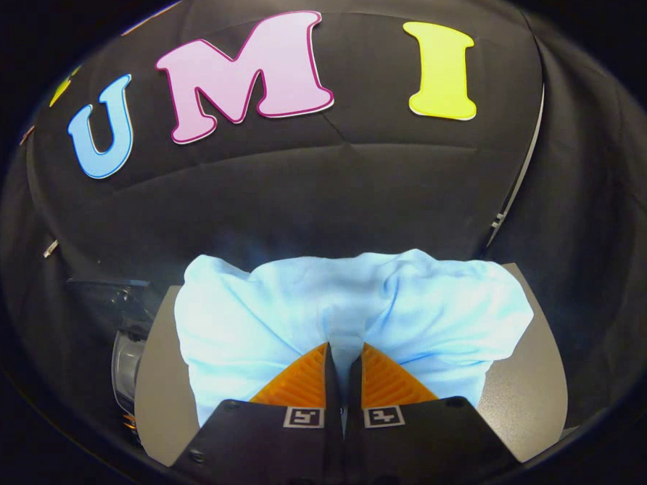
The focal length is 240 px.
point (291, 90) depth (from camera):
37cm.
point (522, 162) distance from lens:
45cm.
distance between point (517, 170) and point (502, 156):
9cm.
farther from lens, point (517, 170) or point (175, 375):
Point (517, 170).
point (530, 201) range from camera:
49cm.
